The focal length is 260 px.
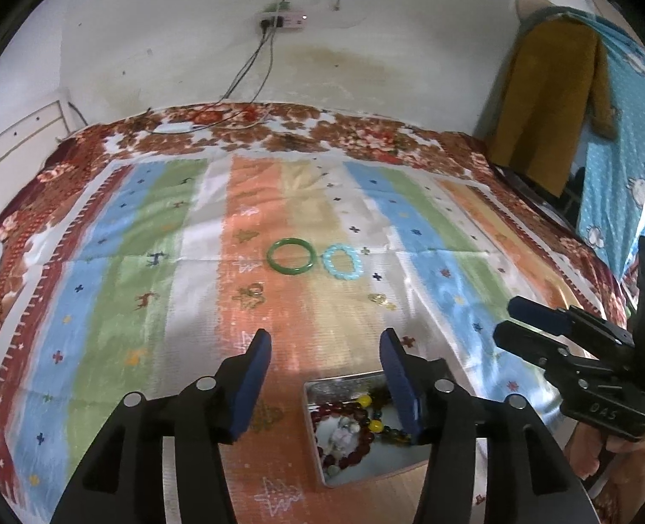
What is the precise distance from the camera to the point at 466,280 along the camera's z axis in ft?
1.425

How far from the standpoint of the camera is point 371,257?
1.389ft

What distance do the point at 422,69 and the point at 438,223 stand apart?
864mm

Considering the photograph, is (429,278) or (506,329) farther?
(429,278)

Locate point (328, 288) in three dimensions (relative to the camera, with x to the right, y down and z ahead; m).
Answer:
(0.009, 0.037, 0.361)

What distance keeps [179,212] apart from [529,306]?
1.720 ft

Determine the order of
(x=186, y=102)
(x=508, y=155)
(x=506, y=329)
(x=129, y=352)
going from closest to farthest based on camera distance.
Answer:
(x=506, y=329), (x=129, y=352), (x=186, y=102), (x=508, y=155)

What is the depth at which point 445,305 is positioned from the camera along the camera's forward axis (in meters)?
0.377

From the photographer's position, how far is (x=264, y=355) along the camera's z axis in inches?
4.16

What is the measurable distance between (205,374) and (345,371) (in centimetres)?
15.2

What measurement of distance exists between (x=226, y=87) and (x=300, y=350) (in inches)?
39.75

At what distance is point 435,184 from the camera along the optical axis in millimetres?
773

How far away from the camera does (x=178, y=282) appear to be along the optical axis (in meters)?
0.315

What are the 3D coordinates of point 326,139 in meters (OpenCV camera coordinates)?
(0.013, -0.428, 0.838)

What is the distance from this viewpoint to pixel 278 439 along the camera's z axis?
0.655 ft

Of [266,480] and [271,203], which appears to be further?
[271,203]

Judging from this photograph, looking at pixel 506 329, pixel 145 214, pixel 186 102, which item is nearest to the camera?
pixel 506 329

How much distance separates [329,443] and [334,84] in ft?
3.741

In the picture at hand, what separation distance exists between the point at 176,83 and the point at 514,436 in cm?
118.8

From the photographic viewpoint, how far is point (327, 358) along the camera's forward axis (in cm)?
28.0

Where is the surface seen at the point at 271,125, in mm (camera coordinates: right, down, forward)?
(-180, -483, 825)

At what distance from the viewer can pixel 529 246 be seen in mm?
615

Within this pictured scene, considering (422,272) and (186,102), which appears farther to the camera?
(186,102)
